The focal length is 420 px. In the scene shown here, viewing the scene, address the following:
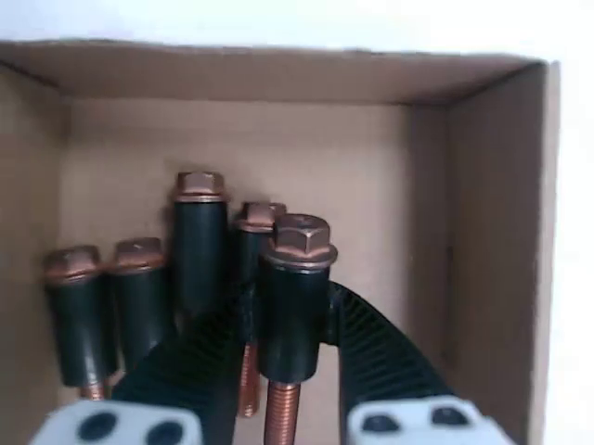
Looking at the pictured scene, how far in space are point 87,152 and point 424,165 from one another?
0.124 metres

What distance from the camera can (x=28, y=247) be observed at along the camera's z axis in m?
0.138

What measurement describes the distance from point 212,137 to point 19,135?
0.059m

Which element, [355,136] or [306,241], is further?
[355,136]

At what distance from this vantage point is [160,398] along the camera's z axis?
83 millimetres

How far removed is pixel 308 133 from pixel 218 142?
0.033 metres

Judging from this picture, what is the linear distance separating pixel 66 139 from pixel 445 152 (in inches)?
5.50

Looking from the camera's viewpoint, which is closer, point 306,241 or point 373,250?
point 306,241

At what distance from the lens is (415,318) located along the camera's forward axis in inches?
6.51

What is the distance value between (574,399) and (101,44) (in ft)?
0.679

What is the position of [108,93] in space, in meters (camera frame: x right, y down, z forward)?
(-0.068, -0.045, 0.145)

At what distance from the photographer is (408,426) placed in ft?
0.243

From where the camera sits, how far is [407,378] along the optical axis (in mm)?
90

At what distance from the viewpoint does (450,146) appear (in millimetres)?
161

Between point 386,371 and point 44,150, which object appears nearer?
point 386,371

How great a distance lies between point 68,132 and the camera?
0.491 feet

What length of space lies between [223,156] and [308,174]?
0.105ft

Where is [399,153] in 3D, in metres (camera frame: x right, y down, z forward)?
(0.035, -0.027, 0.160)

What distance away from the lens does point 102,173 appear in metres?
0.151

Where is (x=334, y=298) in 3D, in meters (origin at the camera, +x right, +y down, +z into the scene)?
(0.008, 0.022, 0.123)

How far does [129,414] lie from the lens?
2.93 inches
